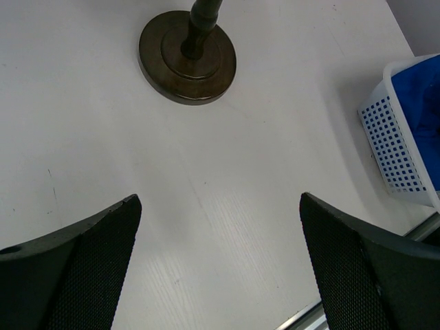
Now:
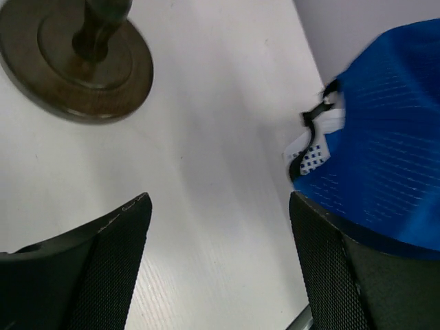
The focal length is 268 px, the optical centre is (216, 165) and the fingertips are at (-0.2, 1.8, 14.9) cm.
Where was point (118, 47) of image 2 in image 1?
[210, 46]
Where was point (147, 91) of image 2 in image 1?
[233, 74]
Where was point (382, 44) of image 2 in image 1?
out of view
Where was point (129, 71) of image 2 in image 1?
[219, 62]
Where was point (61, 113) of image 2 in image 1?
[180, 99]
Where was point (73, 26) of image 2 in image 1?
[181, 38]
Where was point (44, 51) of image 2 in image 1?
[165, 59]
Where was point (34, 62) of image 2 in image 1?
[161, 68]
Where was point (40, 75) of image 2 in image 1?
[166, 76]
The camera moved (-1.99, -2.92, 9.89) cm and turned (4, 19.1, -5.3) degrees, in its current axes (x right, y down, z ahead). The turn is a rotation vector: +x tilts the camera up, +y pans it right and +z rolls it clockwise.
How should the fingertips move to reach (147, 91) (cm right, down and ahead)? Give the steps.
In image 1: (233, 74)
Lens distortion: small
With the camera's turn undone = (233, 74) rotated by (-4, -19.1, 5.3) degrees = (150, 90)
Shift in x = 150 - 147 = 3 px, too small to triangulate
Estimated depth ~ 32.7 cm
Right of the camera ~ -8.3 cm
Down from the camera ~ -8.9 cm
Offset = (right, down, depth) - fingertips = (-8.3, -8.9, 32.7) - (-0.2, 1.8, 14.9) = (-8.1, -10.7, 17.8) cm
If I closed now, would that point be between the fingertips? no
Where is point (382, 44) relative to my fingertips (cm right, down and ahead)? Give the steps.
In image 1: out of view, so can't triangulate
Estimated depth ~ 18.6 cm
Right of the camera ~ 11.9 cm
Down from the camera ~ -8.6 cm
Offset = (right, down, depth) - fingertips = (11.9, -8.6, 18.6) - (-0.2, 1.8, 14.9) = (12.1, -10.4, 3.7) cm
If I closed now, would that point be between the fingertips? no
